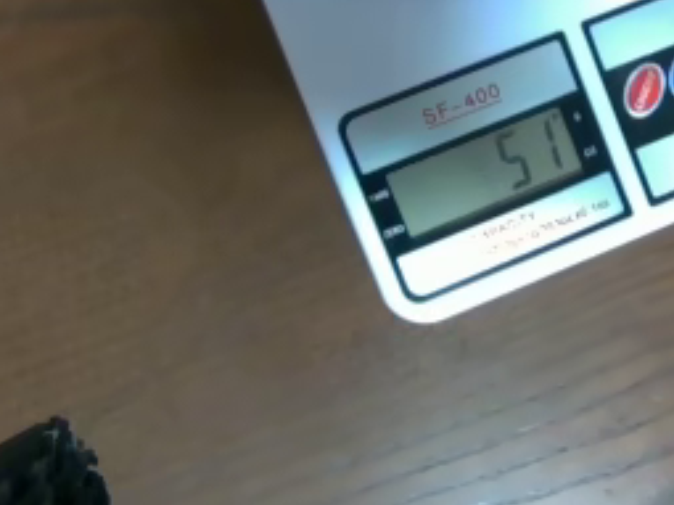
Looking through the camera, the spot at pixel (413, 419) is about 255 mm away.
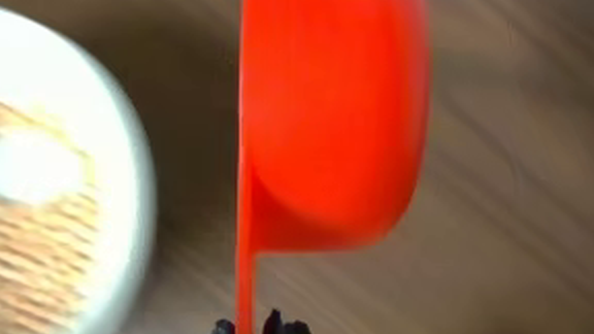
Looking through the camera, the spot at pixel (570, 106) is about 370 mm away.
